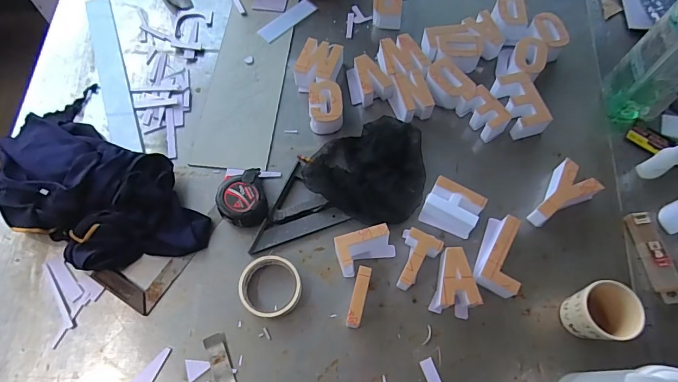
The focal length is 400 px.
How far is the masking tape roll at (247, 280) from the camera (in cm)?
59.8
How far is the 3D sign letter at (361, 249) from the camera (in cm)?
61.4
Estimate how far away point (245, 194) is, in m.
0.632
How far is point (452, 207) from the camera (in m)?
0.617
